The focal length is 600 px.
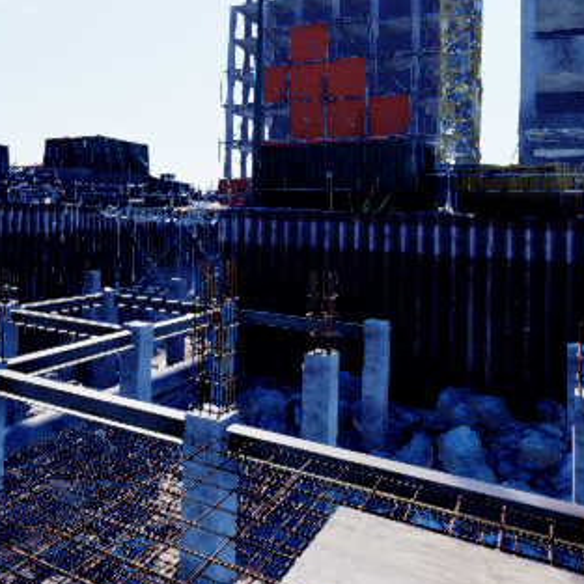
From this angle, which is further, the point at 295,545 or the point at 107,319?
the point at 107,319

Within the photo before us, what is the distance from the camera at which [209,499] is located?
29.8 feet

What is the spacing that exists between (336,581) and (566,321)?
596 inches

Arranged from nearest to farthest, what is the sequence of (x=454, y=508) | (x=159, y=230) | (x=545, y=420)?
(x=454, y=508) → (x=545, y=420) → (x=159, y=230)

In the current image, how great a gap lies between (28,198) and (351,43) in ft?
132

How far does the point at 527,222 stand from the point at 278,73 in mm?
47241

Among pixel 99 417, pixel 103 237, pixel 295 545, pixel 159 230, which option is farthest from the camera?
pixel 159 230

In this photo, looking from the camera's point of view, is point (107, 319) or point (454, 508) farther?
point (107, 319)

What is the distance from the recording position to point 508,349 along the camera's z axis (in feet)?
64.0

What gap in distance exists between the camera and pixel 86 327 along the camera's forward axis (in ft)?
53.4

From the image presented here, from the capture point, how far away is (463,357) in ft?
65.9

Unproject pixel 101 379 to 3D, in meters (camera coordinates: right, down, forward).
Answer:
(-7.19, 3.17, 22.17)

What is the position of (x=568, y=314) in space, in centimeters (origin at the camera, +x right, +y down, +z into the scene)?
(753, 39, 1883)

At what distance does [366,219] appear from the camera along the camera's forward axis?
20633mm

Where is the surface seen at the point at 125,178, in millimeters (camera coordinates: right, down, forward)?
(-11096, -7599, 37768)

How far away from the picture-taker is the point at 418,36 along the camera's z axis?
5738cm

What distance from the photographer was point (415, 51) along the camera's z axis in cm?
5563

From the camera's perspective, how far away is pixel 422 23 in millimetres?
58876

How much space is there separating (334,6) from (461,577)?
205 feet

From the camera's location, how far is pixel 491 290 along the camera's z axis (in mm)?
19454

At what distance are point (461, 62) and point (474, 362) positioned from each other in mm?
44441

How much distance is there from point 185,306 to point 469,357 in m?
9.08

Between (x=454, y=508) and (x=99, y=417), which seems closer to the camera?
(x=454, y=508)
